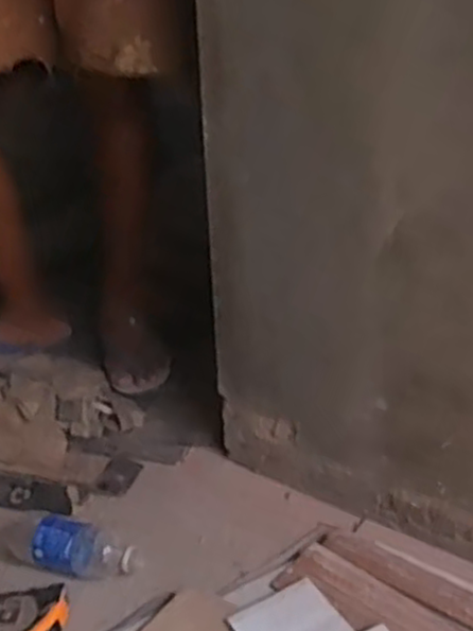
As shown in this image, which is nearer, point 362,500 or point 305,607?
point 305,607

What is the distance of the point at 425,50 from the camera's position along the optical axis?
0.71 metres

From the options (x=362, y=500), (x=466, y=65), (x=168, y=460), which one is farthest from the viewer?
(x=168, y=460)

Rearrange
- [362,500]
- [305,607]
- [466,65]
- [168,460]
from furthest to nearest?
[168,460]
[362,500]
[305,607]
[466,65]

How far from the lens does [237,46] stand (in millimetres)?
830

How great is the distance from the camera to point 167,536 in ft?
3.23

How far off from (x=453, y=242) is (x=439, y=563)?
39.1 cm

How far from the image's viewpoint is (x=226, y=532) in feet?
3.24

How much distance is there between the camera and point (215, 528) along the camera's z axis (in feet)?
3.27

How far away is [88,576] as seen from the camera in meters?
0.91

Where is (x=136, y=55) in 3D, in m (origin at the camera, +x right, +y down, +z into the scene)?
(-0.115, -0.304, 1.038)

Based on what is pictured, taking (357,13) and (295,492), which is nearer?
(357,13)

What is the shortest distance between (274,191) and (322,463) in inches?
14.01

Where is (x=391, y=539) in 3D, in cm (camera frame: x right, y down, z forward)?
(19.4, 28.0, 94.4)

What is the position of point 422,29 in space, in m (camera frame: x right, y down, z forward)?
(0.161, -0.239, 0.710)

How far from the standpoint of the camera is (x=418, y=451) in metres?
0.90

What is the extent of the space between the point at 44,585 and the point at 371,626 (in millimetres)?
382

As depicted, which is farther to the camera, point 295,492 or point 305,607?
point 295,492

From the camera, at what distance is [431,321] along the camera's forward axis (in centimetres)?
81.8

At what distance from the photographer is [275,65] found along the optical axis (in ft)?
2.67

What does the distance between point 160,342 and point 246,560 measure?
460 mm

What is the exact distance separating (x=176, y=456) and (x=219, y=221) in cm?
37.4

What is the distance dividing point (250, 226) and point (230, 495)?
37.3 centimetres
